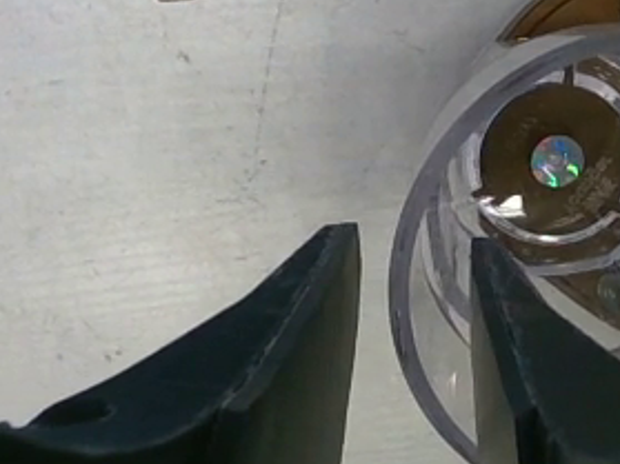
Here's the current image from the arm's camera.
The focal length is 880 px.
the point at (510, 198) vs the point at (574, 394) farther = point at (510, 198)
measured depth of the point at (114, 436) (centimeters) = 7.0
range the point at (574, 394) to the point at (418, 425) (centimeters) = 20.2
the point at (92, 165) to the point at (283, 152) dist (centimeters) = 5.4
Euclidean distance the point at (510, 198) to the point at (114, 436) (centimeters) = 16.4
